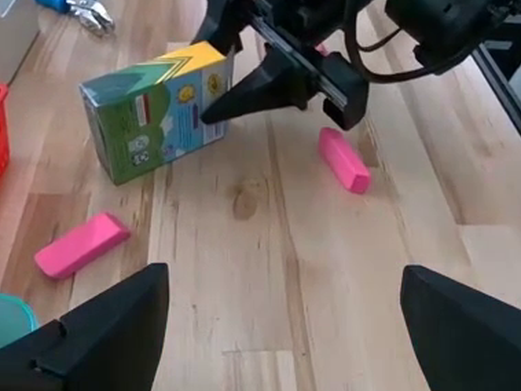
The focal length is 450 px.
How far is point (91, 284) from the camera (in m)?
0.28
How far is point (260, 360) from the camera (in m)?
0.25
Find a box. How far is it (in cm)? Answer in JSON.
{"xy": [146, 101], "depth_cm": 28.6}
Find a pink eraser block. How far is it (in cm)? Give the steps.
Pixel: (84, 244)
Edges: (42, 270), (119, 221)
Span in the image = sqrt((119 - 42)^2 + (270 - 221)^2) = 91 px
Real span: about 5.3 cm
Depth = focal length * real span / span in the image = 450 * 5.3 / 91 = 26.2 cm
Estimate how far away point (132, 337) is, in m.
0.08
